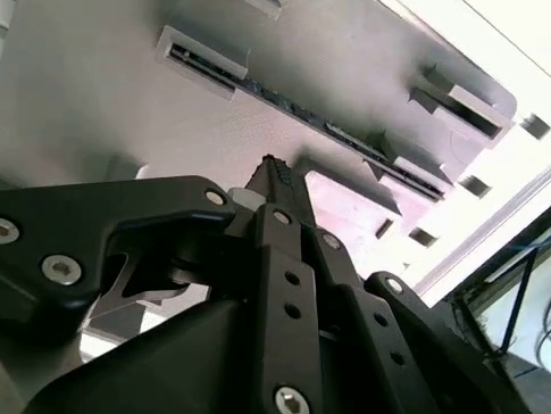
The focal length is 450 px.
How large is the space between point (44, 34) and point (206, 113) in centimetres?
7.6

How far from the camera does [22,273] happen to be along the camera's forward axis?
0.068 metres

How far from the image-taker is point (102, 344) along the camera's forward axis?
0.941ft

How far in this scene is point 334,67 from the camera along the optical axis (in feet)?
0.664

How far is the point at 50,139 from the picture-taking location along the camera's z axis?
210 millimetres

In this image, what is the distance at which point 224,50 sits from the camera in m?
0.180

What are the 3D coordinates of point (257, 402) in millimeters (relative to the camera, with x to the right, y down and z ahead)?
(-3, 28, 64)

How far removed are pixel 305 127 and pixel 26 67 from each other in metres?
0.129

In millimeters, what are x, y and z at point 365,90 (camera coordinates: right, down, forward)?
(41, -53, 209)

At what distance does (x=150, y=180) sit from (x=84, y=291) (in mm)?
42

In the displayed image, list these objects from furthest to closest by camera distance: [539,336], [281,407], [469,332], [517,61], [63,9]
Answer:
1. [539,336]
2. [469,332]
3. [517,61]
4. [63,9]
5. [281,407]

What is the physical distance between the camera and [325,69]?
20.3 centimetres

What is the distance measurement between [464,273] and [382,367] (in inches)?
8.63

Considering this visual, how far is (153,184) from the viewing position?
0.109 m

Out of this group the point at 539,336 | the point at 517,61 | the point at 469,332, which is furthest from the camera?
the point at 539,336

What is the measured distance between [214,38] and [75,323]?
0.149 meters

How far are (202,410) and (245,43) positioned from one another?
0.162 metres

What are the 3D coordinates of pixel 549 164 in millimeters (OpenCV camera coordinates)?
(142, -22, 243)

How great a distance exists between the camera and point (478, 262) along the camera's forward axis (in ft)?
0.906

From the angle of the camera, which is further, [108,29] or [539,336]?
[539,336]

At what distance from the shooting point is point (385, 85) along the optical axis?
209mm

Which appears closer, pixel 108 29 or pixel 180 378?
pixel 180 378

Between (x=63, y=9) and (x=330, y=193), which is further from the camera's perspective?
(x=330, y=193)
